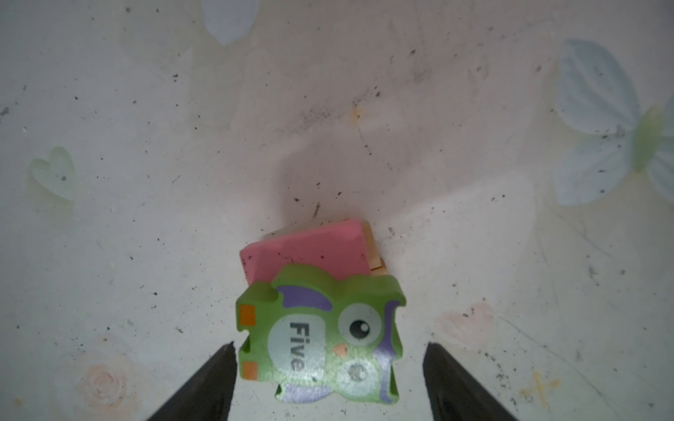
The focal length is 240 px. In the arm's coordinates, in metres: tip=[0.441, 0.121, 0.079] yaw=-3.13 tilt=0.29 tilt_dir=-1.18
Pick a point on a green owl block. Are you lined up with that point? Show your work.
Green owl block: pixel (324, 345)
Where the gripper would land: (328, 351)
Offset right in the picture ≈ -0.002 m
Offset up in the picture ≈ 0.002 m
Picture right, in the arm's axes = (cos(yaw), sin(yaw)) = (cos(-3.13), sin(-3.13)) = (-1.000, -0.012)
Picture up, in the arm's axes = (-sin(yaw), cos(yaw)) = (0.012, -1.000)
Move = offset right * picture right + offset up * picture up = -0.002 * (-1.000, -0.012) + 0.002 * (0.012, -1.000) = (0.002, -0.002) m
New position = tip + move = (0.441, 0.121) + (0.002, -0.002) = (0.443, 0.119) m
Length of the move = sqrt(0.002^2 + (-0.002)^2) = 0.003 m
Lined up (within 0.02 m)? 0.003 < 0.02, so yes
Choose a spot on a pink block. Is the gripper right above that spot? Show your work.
Pink block: pixel (331, 247)
Where the gripper would land: (328, 351)
Offset right in the picture ≈ -0.001 m
Offset up in the picture ≈ 0.036 m
Picture right, in the arm's axes = (cos(yaw), sin(yaw)) = (cos(-3.13), sin(-3.13)) = (-1.000, -0.012)
Picture up, in the arm's axes = (-sin(yaw), cos(yaw)) = (0.012, -1.000)
Move = offset right * picture right + offset up * picture up = -0.001 * (-1.000, -0.012) + 0.036 * (0.012, -1.000) = (0.001, -0.036) m
New position = tip + move = (0.441, 0.121) + (0.001, -0.036) = (0.442, 0.085) m
Length of the move = sqrt(0.001^2 + (-0.036)^2) = 0.036 m
Lined up (within 0.02 m)? 0.036 >= 0.02, so no
